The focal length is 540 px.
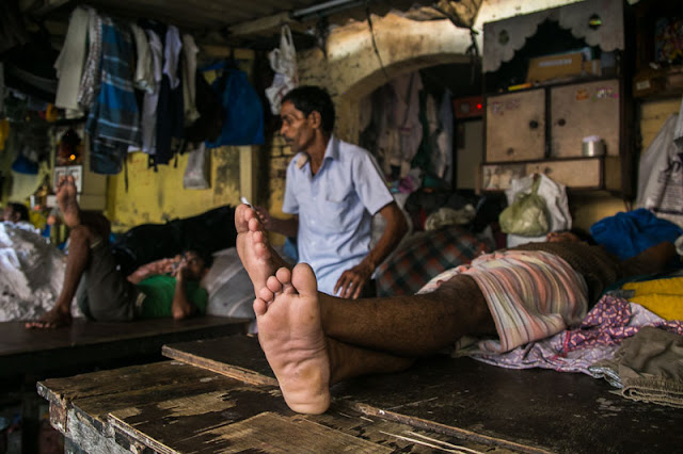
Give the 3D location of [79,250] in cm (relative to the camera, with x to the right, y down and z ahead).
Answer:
(-154, 14, 316)

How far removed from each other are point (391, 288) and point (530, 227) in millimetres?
1061

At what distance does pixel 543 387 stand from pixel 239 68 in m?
4.49

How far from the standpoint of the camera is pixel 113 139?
3893mm

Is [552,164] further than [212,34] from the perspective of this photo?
No

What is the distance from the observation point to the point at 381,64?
4.57m

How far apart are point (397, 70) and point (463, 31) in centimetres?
74

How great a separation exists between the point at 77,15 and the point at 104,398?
3.25m

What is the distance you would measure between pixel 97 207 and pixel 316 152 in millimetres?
6242

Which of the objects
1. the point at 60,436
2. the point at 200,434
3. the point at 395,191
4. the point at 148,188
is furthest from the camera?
the point at 148,188

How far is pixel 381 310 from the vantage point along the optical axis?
1.47 metres

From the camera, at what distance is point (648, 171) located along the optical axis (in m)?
3.76

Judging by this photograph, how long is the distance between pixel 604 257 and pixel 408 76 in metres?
4.06

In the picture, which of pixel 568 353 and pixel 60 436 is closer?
pixel 568 353

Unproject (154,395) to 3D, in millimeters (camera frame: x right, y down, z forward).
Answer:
(-485, 438, 1395)

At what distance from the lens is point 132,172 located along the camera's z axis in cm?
736

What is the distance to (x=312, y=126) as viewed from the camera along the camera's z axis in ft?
8.83

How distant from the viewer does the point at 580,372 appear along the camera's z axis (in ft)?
5.36

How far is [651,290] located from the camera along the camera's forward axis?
79.7 inches

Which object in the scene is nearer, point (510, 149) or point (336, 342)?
point (336, 342)

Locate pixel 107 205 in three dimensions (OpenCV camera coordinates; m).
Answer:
(-3.51, -0.33, 8.08)

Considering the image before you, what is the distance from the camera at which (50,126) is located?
28.8ft

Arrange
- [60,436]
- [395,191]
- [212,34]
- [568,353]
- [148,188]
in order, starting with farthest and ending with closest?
[148,188], [395,191], [212,34], [60,436], [568,353]
